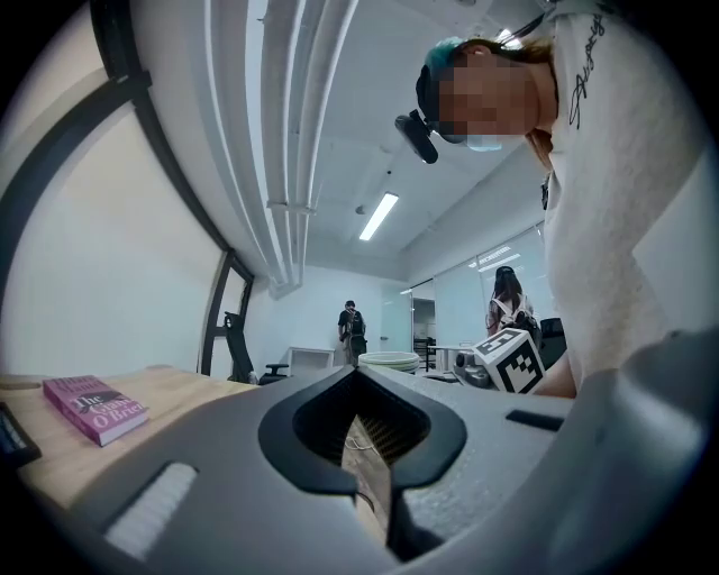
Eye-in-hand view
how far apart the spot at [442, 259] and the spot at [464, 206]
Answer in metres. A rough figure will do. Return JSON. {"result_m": 1.17}
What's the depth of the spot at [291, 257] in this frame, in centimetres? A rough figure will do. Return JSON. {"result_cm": 230}
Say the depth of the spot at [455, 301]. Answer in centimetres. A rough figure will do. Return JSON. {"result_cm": 285}
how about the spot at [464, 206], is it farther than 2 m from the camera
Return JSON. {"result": true}
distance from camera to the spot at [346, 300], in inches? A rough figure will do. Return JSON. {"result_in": 149}
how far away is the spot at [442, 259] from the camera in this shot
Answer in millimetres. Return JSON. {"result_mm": 3300}
